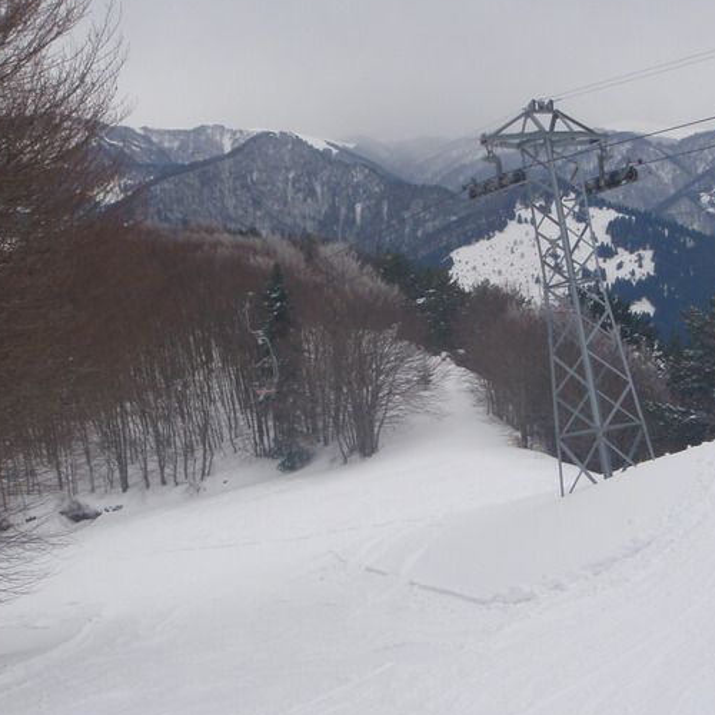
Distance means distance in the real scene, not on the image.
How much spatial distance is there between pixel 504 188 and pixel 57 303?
9422 mm

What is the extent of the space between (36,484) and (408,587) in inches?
213

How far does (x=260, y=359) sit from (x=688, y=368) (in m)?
21.7

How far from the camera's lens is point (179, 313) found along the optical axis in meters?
38.9

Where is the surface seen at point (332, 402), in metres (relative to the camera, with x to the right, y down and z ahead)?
(-1.30, 2.33, 41.37)

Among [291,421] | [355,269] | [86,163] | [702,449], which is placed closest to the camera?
[86,163]

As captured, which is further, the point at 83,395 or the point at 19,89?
the point at 83,395

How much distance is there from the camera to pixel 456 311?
58.5m

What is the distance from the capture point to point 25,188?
26.1ft

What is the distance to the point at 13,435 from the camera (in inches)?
386

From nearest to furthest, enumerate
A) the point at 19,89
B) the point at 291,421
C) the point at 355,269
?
1. the point at 19,89
2. the point at 291,421
3. the point at 355,269

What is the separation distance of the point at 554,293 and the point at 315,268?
3584 centimetres

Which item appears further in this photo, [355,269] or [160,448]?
[355,269]

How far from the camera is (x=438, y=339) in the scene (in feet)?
188

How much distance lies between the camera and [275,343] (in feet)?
140

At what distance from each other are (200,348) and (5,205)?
37951mm

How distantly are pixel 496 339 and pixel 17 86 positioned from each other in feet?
115

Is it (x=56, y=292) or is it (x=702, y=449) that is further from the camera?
(x=702, y=449)

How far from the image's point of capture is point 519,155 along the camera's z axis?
52.7ft

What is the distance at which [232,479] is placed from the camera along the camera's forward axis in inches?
1669

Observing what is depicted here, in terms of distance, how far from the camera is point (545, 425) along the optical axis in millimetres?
40770

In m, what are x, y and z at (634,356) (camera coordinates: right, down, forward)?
(14.27, -0.03, 41.47)

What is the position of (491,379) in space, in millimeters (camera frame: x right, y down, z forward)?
(6926, 1153, 41548)
